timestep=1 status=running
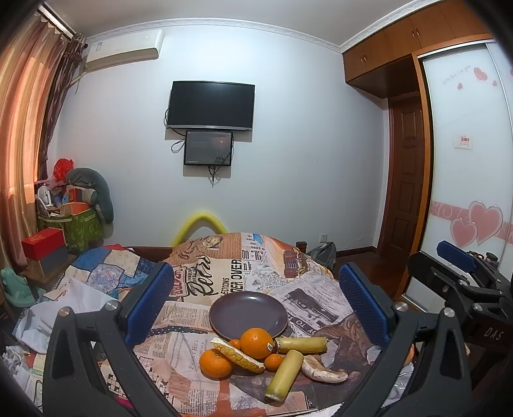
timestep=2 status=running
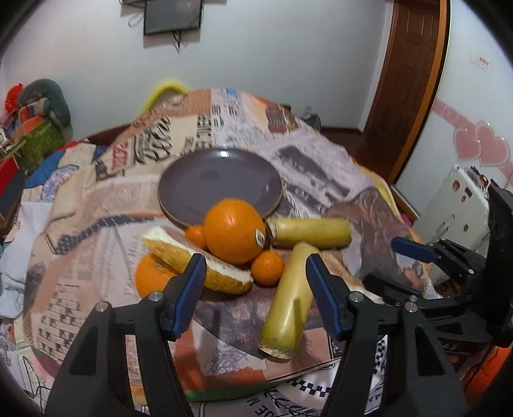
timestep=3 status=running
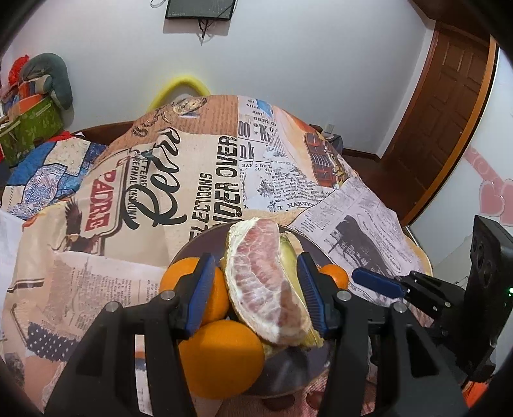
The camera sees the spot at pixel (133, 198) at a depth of 0.25 meters.
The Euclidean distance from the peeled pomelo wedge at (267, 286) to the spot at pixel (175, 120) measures 0.44 meters.
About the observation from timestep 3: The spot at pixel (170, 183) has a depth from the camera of 0.31 meters.
